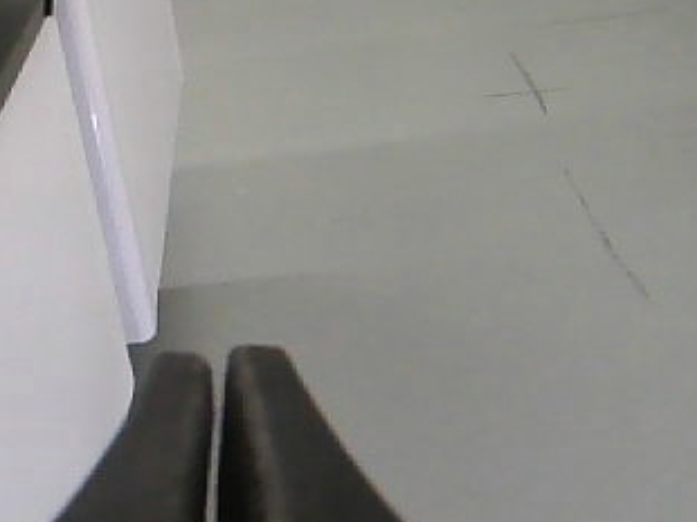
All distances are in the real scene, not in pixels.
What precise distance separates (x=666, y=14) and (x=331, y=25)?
2.782ft

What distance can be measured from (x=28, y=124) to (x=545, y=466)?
928mm

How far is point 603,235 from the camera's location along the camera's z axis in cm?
196.9

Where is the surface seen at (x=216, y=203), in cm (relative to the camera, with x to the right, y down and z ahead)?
(-25.9, -11.2, 219.0)

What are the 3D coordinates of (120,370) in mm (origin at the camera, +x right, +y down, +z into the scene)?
(-218, 105, 1063)

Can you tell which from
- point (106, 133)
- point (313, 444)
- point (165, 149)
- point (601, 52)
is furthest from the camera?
point (601, 52)

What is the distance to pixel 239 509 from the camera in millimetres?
106

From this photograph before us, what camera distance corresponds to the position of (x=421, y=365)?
1700 mm

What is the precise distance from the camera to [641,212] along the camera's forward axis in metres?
2.026

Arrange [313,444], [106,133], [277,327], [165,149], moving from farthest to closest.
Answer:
[277,327] → [165,149] → [106,133] → [313,444]

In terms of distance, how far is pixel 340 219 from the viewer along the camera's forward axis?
209.3cm

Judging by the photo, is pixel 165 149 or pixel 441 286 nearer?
pixel 165 149

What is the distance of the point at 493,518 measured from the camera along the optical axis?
143.0cm

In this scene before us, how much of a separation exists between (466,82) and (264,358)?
2529 millimetres

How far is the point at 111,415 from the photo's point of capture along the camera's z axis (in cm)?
100.4

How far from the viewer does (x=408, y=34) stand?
289.9 cm

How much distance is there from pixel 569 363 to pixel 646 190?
21.25 inches

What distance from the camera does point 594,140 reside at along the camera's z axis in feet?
7.485

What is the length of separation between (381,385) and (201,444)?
5.174 feet

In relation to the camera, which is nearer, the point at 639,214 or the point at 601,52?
the point at 639,214

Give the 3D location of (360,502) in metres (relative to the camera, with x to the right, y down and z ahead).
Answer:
(0.001, 0.019, 0.090)
